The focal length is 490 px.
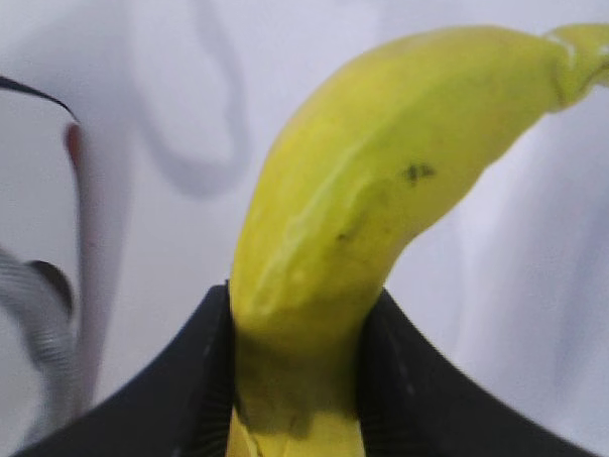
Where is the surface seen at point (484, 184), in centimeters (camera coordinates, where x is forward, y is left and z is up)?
(25.3, -9.2, 2.3)

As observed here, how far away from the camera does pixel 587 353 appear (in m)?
0.241

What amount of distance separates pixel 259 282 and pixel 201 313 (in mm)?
14

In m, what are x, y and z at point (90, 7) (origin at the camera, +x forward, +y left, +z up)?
(0.301, 0.131, 0.135)

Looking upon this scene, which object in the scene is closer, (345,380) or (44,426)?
(345,380)

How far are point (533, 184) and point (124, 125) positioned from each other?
228mm

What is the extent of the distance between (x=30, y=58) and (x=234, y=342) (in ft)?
0.948

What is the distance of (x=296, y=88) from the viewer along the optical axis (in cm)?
27.3

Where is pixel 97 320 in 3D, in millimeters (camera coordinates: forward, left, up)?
(289, 120, -53)

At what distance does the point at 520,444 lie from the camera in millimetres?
62

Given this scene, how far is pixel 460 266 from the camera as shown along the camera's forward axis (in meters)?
0.253

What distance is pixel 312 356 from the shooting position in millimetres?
99

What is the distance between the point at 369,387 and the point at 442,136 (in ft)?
0.165

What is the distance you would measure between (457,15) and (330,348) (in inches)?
8.77

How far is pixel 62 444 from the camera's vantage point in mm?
61

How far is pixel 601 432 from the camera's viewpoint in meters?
0.239

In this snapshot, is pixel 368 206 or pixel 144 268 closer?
pixel 368 206

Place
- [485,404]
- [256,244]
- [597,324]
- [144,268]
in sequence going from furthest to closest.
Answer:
1. [144,268]
2. [597,324]
3. [256,244]
4. [485,404]

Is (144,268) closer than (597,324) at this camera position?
No

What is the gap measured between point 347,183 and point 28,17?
0.310m

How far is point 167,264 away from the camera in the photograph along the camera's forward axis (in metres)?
0.283

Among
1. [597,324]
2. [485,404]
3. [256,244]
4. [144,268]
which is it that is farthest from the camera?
[144,268]

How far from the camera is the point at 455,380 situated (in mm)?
79
